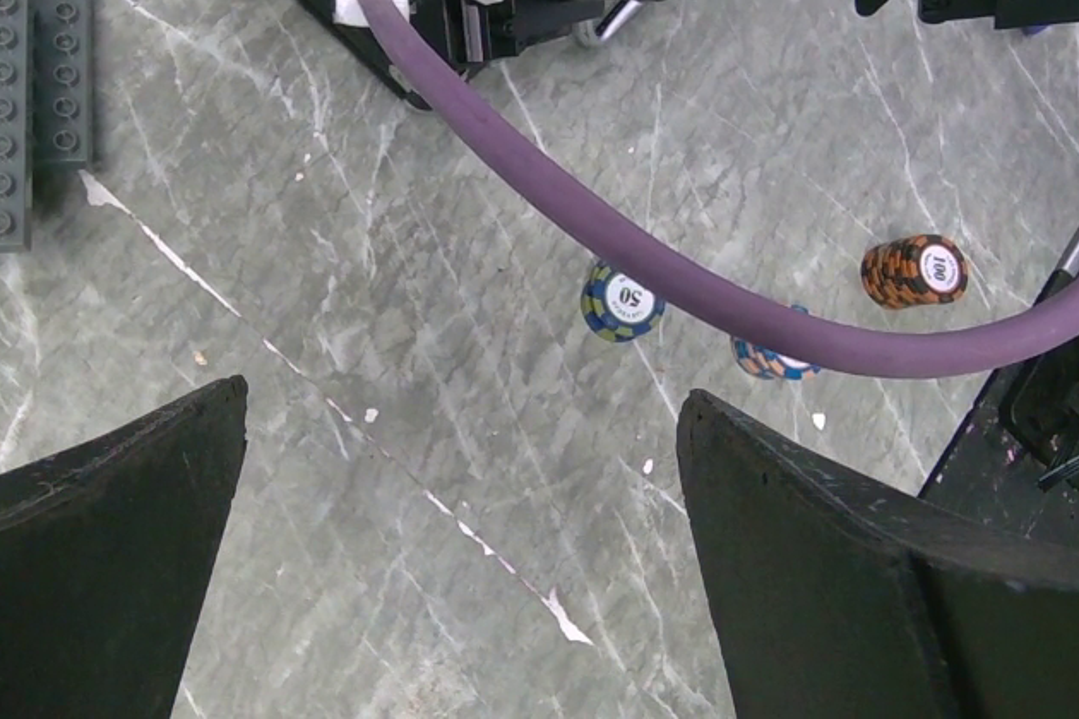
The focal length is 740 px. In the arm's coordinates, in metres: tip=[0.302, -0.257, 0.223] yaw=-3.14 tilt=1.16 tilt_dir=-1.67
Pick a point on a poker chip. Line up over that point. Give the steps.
Poker chip: pixel (912, 269)
Spot straight below the gripper: (371, 459)
Gap right in the picture ≈ 0.287 m
Gap up in the picture ≈ 0.108 m
Picture right, in the arm's axes = (cos(yaw), sin(yaw)) = (cos(-3.14), sin(-3.14)) = (-1.000, -0.002)
Picture up, in the arm's axes = (-sin(yaw), cos(yaw)) = (0.002, -1.000)
Move = gap right * picture right + gap up * picture up = 0.287 * (-1.000, -0.002) + 0.108 * (0.002, -1.000) = (-0.287, -0.109) m
New position = tip + move = (0.302, -0.257) + (-0.287, -0.109) = (0.015, -0.366) m
Length of the move = sqrt((-0.287)^2 + (-0.109)^2) = 0.307 m
Lined up to begin with (within 0.02 m)? 0.307 >= 0.02, so no
